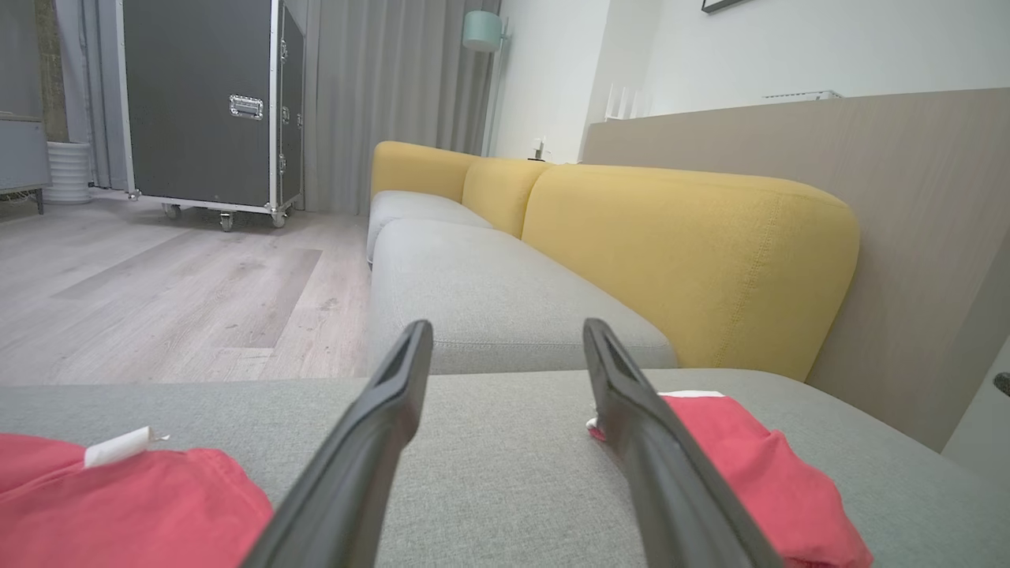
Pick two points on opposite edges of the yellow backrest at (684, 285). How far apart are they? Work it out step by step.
True size: about 41.4 cm
Edge pixels: (676, 351), (698, 172)
Apparent size = sqrt((698 - 676)^2 + (351 - 172)^2) = 180 px
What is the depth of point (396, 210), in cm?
178.6
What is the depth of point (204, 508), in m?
0.19
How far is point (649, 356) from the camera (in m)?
0.72
